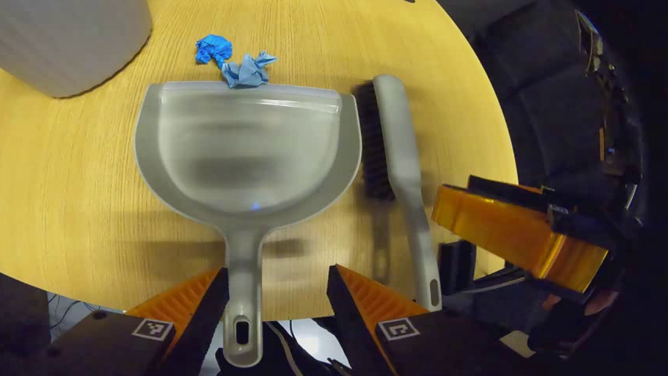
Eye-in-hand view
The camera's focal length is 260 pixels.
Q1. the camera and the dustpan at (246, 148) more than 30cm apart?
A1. no

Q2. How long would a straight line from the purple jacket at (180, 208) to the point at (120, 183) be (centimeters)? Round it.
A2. I don't see any purple jacket in this image.

